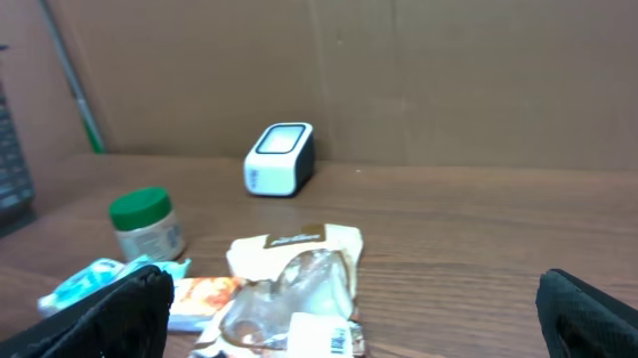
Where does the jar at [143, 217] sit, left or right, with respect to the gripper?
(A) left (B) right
(A) left
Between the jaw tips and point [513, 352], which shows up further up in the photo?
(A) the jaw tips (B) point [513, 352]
(A) the jaw tips
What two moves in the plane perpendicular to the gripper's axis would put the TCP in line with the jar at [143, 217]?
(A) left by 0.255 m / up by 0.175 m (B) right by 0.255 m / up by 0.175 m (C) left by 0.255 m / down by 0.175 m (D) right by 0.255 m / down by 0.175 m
(C) left by 0.255 m / down by 0.175 m
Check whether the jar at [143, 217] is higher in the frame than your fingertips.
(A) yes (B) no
(A) yes
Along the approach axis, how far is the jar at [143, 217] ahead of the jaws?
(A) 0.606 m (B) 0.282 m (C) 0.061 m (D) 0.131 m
(B) 0.282 m
